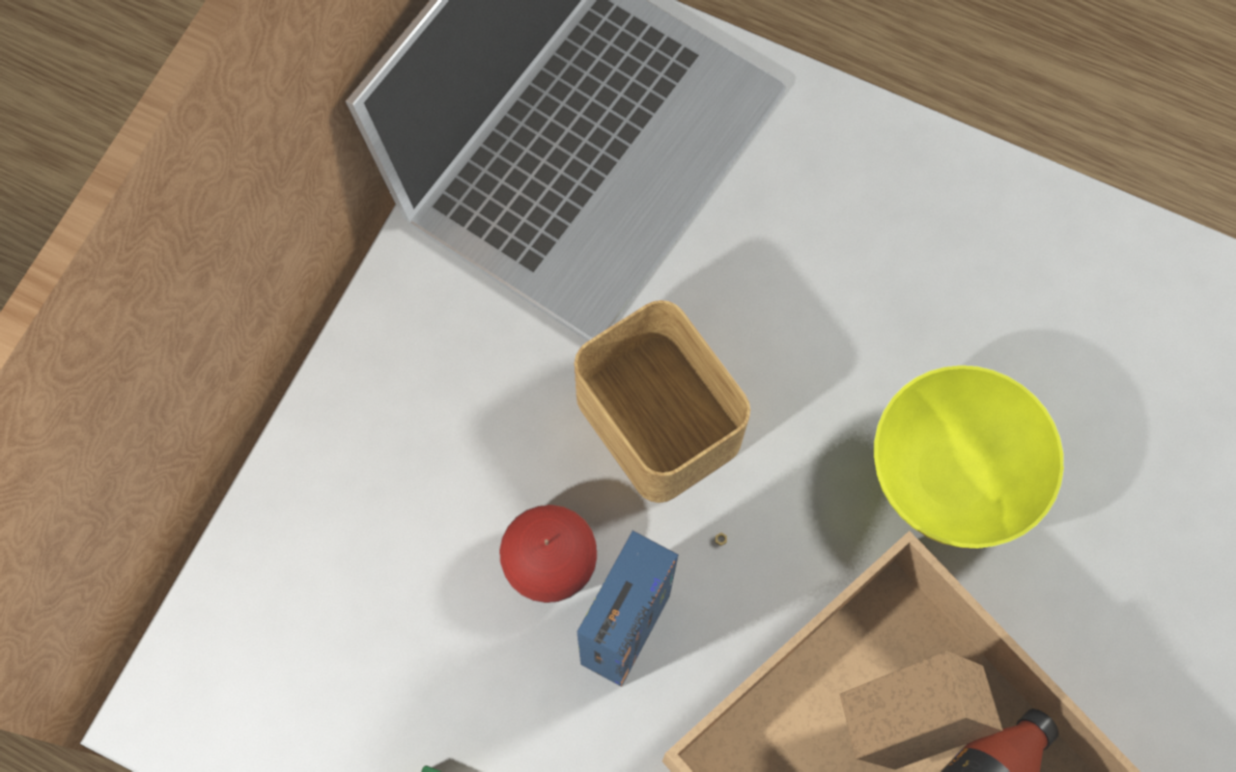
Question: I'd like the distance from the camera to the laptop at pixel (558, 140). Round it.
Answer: About 5 ft.

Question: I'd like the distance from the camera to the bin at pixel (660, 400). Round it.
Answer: About 4 ft.

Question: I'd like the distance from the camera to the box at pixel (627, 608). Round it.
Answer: About 4 ft.

